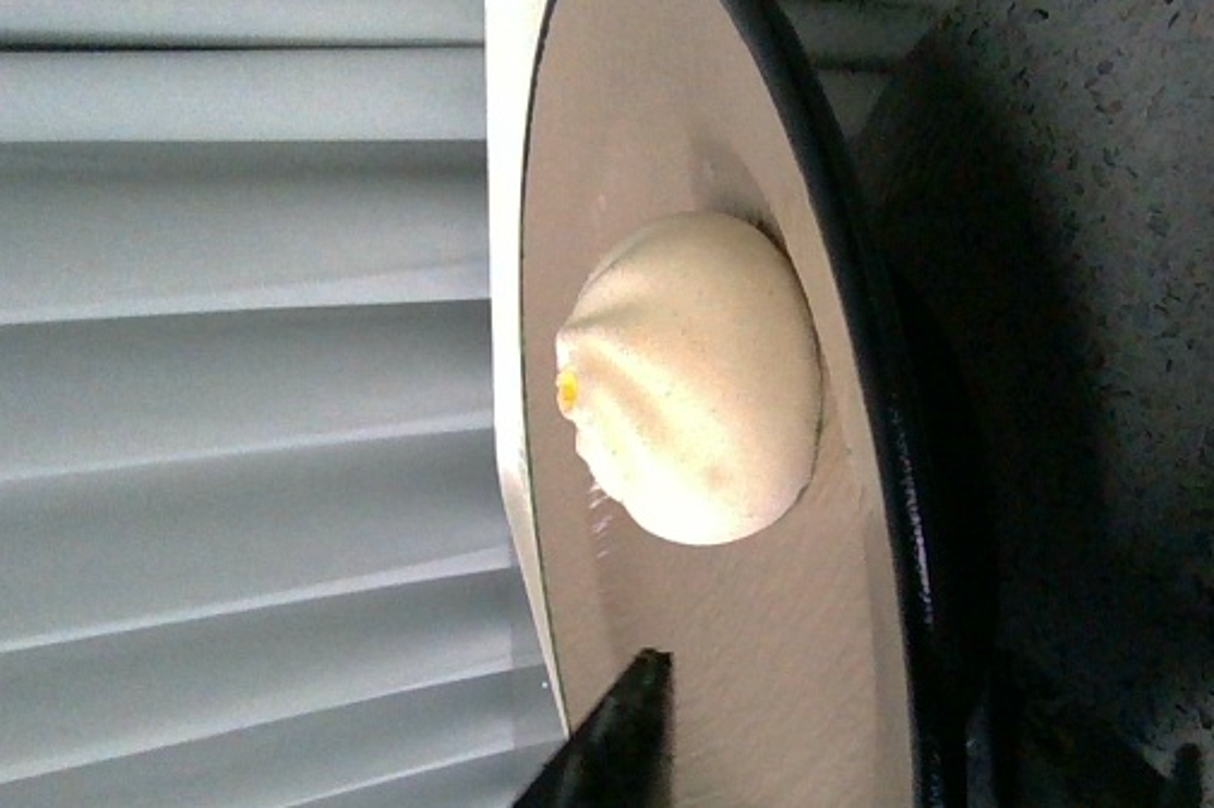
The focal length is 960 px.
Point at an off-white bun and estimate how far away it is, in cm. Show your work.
Location: (687, 344)
Edges: (688, 214), (688, 543)
Size in pixels = 543 − 214 = 329 px
Physical size ≈ 5.5 cm
Depth = focal length × physical size ÷ size in pixels = 960 × 5.5 ÷ 329 = 16.0 cm
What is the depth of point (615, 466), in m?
0.160
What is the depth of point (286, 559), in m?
0.728
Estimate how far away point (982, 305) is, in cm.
15.0
